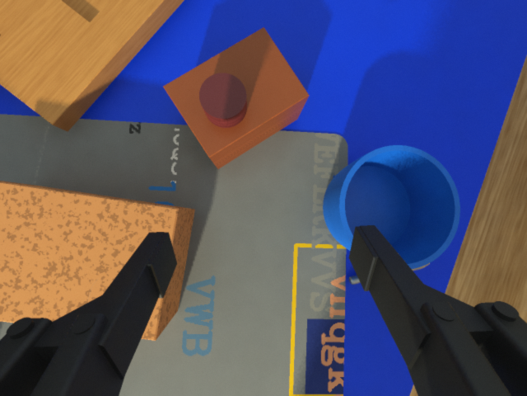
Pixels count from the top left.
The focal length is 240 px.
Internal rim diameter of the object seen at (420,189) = 7 cm
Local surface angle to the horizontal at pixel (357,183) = 0°
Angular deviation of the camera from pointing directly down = 5°
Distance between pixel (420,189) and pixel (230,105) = 15 cm
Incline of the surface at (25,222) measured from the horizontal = 0°
